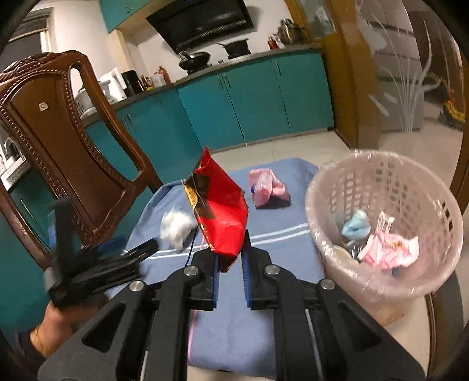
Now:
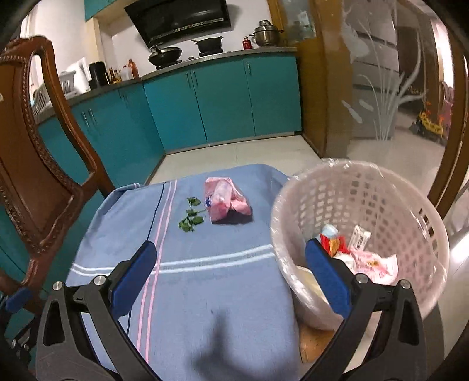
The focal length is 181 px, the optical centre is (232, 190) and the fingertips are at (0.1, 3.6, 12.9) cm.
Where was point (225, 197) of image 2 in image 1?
[267, 185]
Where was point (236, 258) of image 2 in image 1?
[276, 236]
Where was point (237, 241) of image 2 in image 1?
[278, 221]
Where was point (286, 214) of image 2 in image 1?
[318, 196]
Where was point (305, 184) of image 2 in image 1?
[334, 172]
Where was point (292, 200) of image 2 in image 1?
[324, 187]
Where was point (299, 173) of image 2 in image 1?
[328, 163]
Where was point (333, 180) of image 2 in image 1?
[359, 169]
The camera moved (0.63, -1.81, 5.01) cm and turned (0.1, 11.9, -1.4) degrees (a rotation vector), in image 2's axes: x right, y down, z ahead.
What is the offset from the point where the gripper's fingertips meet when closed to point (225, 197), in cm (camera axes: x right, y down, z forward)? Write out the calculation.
Match in image 1: (267, 185)
Lens distortion: too large to triangulate
Depth by eye: about 25.8 cm
Right of the camera = (x - centre x) * depth / focal length = (225 - 232) * 25.8 / 181 = -1.0 cm
Down from the camera = (y - centre y) * depth / focal length = (197 - 190) * 25.8 / 181 = 1.0 cm
From the fingertips = (right, down, depth) - fingertips = (-1.0, 1.0, 25.8) - (0.1, 3.6, 12.9) = (-1.1, -2.6, 12.9) cm
Between the fingers? no
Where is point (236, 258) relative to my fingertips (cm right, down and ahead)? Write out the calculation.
Match in image 1: (276, 236)
Lens distortion: too large to triangulate
Depth by eye: about 22.7 cm
Right of the camera: about 0.5 cm
Down from the camera: about 9.0 cm
From the fingertips = (right, down, depth) - fingertips = (0.5, 9.0, 22.7) - (0.1, 3.6, 12.9) = (0.4, 5.4, 9.8) cm
Between the fingers? no
